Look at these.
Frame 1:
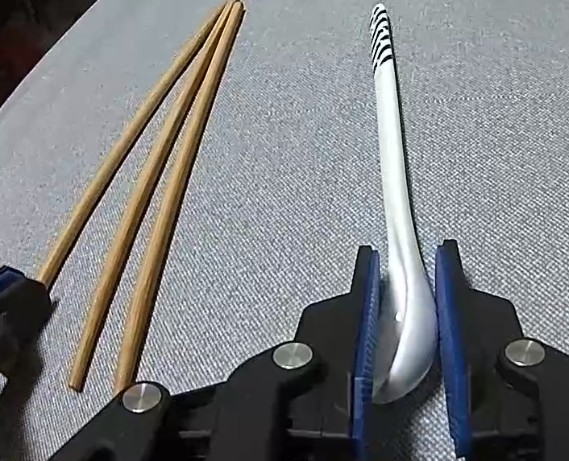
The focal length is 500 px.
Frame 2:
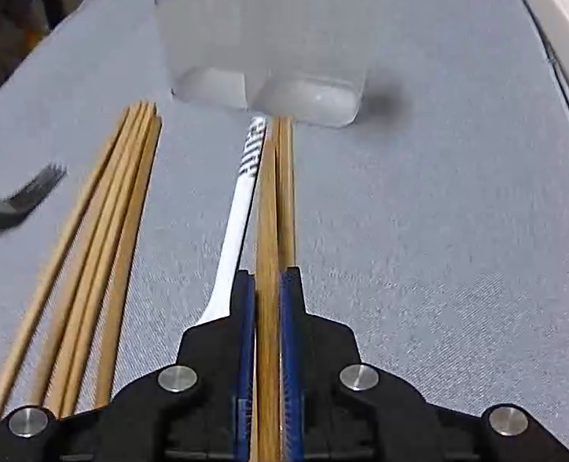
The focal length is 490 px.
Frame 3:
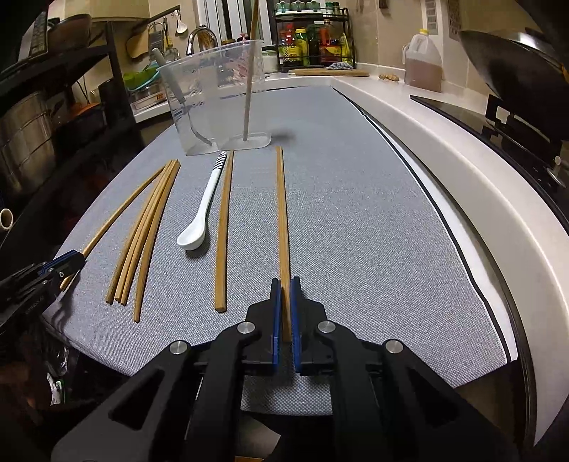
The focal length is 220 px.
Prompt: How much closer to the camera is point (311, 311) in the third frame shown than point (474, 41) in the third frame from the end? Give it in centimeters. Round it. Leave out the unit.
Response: 9

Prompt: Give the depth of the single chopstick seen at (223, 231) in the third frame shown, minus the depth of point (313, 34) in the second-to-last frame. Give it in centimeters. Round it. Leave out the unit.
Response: -10

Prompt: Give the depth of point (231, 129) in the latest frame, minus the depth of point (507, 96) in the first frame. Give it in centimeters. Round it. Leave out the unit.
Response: 12

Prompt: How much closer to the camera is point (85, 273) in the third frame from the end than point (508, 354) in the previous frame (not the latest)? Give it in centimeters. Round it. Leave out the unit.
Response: 4

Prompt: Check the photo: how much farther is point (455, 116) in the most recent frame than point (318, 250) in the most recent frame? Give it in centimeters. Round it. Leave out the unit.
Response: 7

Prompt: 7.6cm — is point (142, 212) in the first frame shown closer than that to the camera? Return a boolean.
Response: false

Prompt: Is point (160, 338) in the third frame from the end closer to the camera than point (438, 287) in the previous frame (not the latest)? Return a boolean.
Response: true

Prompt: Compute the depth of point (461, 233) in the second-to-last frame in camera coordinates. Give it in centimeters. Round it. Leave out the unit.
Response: 26

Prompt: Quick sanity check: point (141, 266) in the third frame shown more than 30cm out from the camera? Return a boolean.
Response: false

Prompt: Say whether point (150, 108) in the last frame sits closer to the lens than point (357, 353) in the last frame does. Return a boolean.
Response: false

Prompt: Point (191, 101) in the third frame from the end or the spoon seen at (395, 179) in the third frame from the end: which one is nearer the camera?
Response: spoon seen at (395, 179) in the third frame from the end

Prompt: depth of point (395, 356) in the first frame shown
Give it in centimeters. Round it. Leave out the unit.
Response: 11

